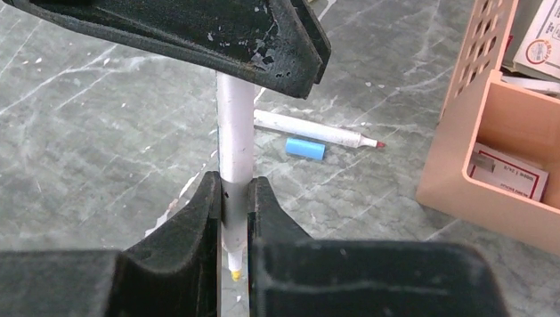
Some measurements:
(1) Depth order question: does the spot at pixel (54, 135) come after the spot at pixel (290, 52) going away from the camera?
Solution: Yep
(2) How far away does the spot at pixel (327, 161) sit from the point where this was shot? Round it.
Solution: That's 31 centimetres.
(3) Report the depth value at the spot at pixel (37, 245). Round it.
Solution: Maybe 30 centimetres.
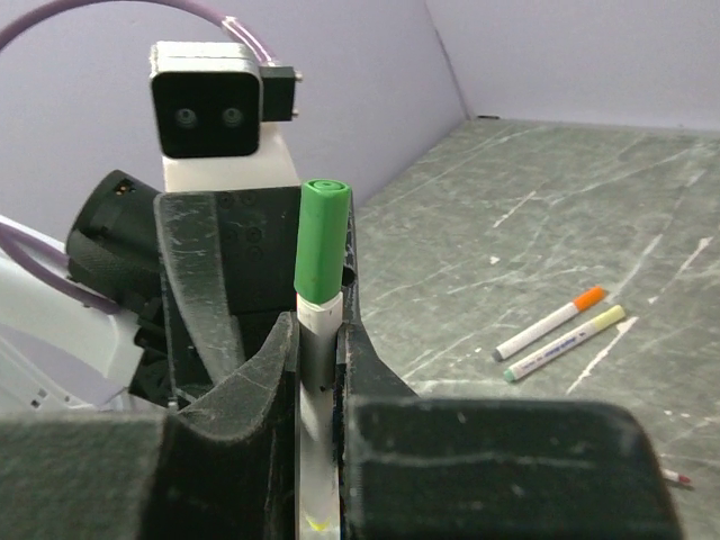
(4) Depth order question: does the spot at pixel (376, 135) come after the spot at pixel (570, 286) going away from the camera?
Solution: Yep
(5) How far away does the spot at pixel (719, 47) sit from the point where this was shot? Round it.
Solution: That's 53 centimetres.
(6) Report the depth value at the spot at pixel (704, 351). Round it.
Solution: Maybe 39 centimetres.
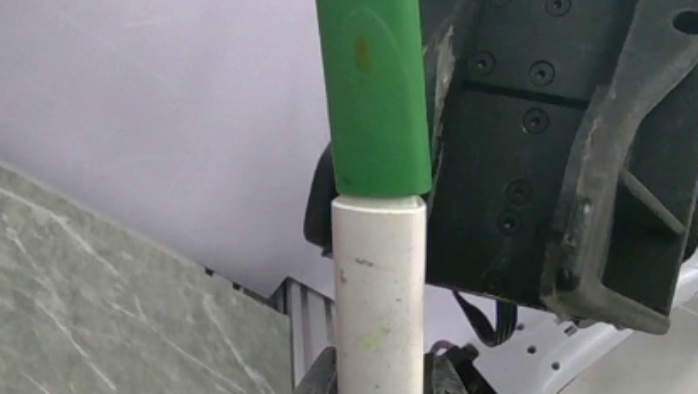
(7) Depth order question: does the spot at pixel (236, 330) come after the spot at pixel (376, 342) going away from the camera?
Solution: Yep
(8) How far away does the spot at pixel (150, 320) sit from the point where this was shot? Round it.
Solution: That's 56 centimetres.
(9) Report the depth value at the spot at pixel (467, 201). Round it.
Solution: Maybe 17 centimetres.
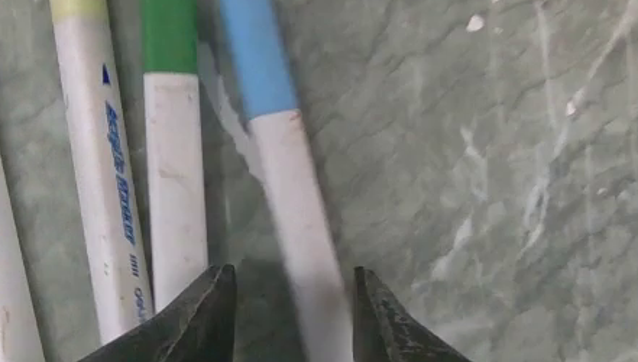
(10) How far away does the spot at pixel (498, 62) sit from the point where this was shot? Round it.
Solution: That's 17 centimetres.
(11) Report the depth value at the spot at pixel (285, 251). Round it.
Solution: Maybe 15 centimetres.
